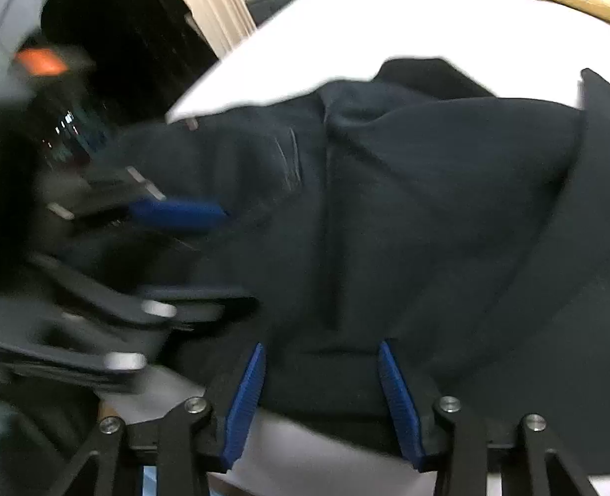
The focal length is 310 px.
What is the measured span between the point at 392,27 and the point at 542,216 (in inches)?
15.21

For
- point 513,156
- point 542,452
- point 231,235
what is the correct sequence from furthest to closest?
1. point 231,235
2. point 513,156
3. point 542,452

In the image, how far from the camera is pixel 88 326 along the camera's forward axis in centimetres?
9.8

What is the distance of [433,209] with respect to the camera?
13.9 centimetres

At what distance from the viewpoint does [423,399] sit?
75 millimetres

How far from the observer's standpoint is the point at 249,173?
0.187 meters

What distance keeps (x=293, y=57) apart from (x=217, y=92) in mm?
110

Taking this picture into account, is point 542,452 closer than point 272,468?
Yes

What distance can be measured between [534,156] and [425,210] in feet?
0.234

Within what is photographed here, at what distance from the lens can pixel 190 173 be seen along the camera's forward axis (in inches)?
7.86

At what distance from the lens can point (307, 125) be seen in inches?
7.76

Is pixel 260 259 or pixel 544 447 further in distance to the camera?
pixel 260 259

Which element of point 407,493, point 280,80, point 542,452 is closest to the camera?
point 542,452

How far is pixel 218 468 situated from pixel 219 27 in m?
1.883

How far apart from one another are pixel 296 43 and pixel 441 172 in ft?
1.253

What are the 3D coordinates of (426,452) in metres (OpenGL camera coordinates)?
(0.030, -0.050, -0.059)

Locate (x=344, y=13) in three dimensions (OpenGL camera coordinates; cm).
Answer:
(6.7, 44.8, -45.0)

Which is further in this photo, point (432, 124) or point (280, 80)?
point (280, 80)

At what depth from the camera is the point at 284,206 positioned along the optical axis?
17.0 centimetres

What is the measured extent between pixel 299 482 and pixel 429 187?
15.5 centimetres

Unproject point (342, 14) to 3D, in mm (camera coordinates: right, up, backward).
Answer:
(64, 442, -447)

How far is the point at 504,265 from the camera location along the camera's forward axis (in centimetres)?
12.4

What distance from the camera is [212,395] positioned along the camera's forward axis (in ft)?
0.262
